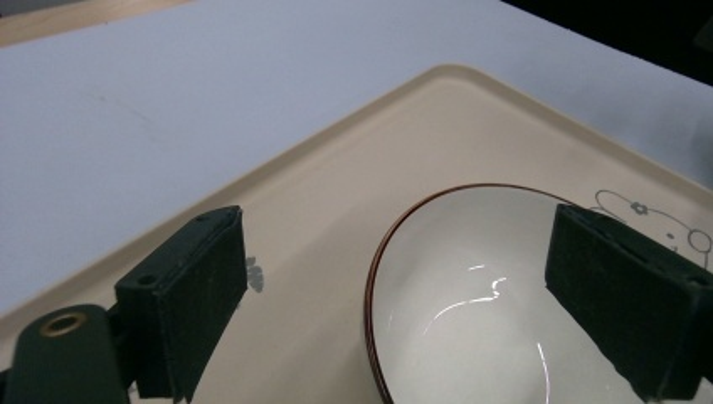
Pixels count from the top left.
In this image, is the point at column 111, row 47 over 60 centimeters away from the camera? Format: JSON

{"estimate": false}

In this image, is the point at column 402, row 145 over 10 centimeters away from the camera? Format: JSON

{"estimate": true}

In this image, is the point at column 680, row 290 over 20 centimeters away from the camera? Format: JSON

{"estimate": false}

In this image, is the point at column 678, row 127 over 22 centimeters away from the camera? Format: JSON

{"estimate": true}

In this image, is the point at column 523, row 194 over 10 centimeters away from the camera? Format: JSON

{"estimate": true}

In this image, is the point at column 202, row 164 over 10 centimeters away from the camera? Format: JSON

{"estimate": true}

